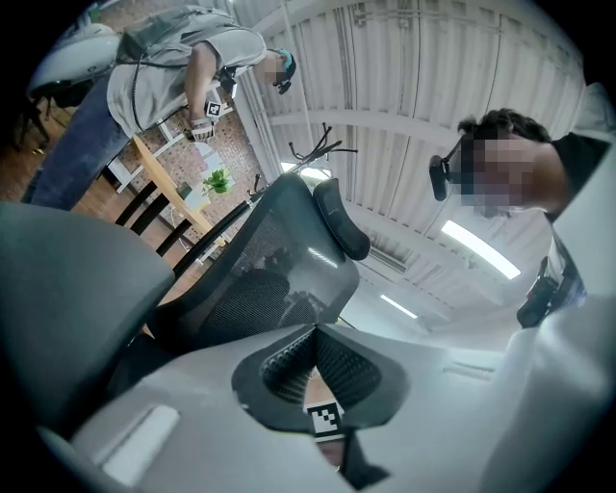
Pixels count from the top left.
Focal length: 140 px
Q: In terms of depth, which comes first from the camera: the surface at (369, 234) or the surface at (285, 165)? Use a full sentence.
A: Of the two, the surface at (369, 234) and the surface at (285, 165), the one nearest the camera is the surface at (285, 165).
Q: Which is nearer to us in this shot, the surface at (426, 160) or the surface at (349, 197)? Use a full sentence.
A: Looking at the surface at (426, 160) and the surface at (349, 197), the camera sits closer to the surface at (426, 160).
Q: How far away does the surface at (380, 215) sit from the point where this was shot? Use metres. No need to be exact. Use a full sentence.
A: The picture puts the surface at (380, 215) at a depth of 2.4 meters.
Q: Which object lies further away from the lens, the surface at (299, 129) or the surface at (269, 153)? Use a full sentence.
A: Looking at the surface at (299, 129) and the surface at (269, 153), the one further back is the surface at (269, 153).
Q: How far apart are the surface at (369, 234) and the surface at (299, 129) in real space, point to point? Use metres. No need to be exact. Use a full sentence.
A: distance from the surface at (369, 234) to the surface at (299, 129) is roughly 2.4 meters
